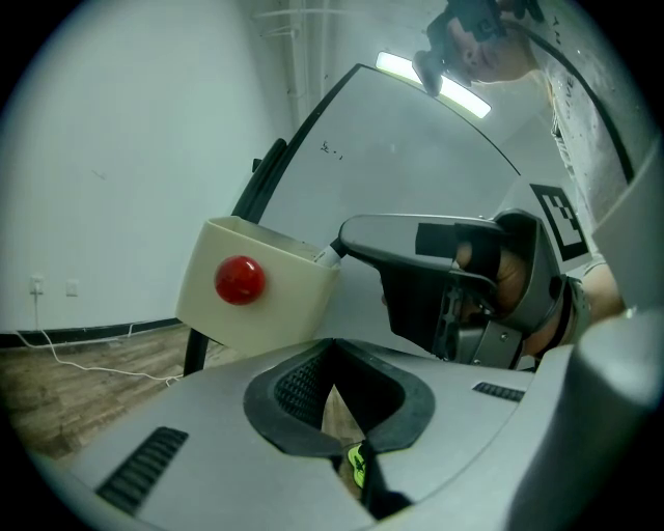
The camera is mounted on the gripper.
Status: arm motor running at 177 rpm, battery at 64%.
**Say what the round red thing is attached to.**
The front of the cream-coloured box

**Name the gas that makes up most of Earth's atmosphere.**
Nitrogen

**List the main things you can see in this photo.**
I can see a whiteboard, a cream-coloured box with a red ball-like part, a hand in a grey gripper device, a wooden floor, a white wall and a ceiling light.

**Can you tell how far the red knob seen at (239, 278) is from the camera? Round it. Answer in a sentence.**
That's 8 cm.

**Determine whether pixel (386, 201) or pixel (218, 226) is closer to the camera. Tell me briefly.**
Pixel (218, 226), it seems.

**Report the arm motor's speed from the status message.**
The arm motor is running at 177 rpm.

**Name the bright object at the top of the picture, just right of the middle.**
It is a long, lit ceiling light.

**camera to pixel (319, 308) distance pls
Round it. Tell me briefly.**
Roughly 11 cm from the viewpoint.

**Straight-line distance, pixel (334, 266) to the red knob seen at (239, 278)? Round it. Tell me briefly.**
Somewhere around 8 cm.

